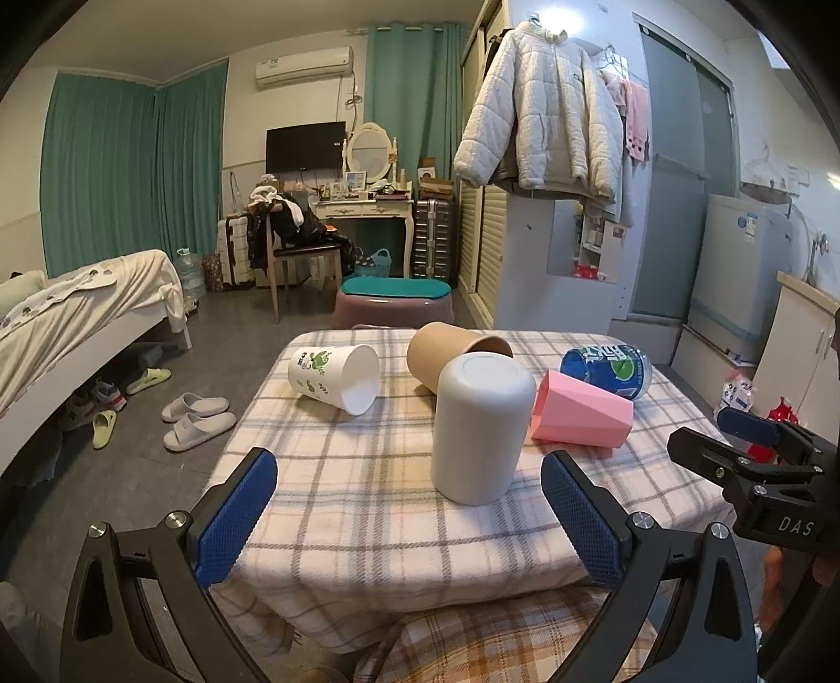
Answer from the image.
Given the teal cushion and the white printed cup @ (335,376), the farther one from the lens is the teal cushion.
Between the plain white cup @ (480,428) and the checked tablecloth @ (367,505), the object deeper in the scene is the checked tablecloth.
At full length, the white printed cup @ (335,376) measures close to 9.9 cm.
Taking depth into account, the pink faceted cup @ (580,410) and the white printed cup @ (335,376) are 22.7 cm apart.
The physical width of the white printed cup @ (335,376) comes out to 6.0 cm.
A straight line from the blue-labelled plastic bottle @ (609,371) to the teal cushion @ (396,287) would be 68.5 cm long.
